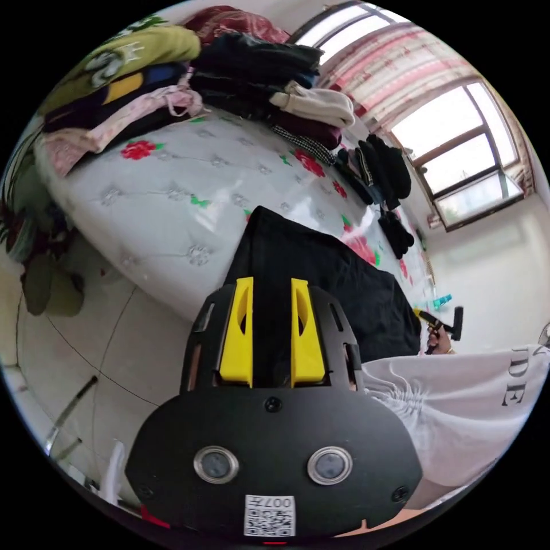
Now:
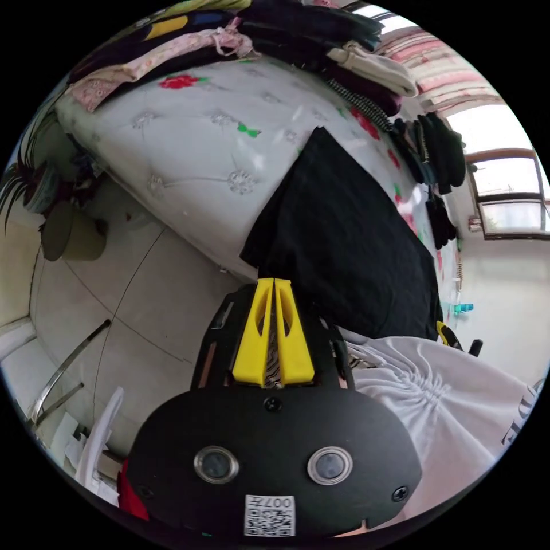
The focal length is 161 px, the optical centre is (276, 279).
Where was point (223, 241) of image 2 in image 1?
[191, 306]
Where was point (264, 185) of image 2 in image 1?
[218, 255]
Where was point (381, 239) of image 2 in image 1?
[334, 273]
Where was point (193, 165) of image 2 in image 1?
[156, 244]
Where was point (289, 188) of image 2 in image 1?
[239, 252]
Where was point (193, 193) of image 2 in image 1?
[160, 269]
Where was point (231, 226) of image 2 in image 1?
[196, 293]
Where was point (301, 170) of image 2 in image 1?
[248, 232]
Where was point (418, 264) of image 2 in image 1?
[378, 283]
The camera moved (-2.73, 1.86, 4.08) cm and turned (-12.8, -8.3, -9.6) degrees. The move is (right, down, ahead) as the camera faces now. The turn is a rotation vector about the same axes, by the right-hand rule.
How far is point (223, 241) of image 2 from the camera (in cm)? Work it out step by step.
Same point in image 1: (191, 306)
Lens distortion: too large to triangulate
Depth ≈ 19.7 cm
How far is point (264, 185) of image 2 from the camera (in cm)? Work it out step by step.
Same point in image 1: (218, 255)
Lens distortion: too large to triangulate
Depth ≈ 18.6 cm
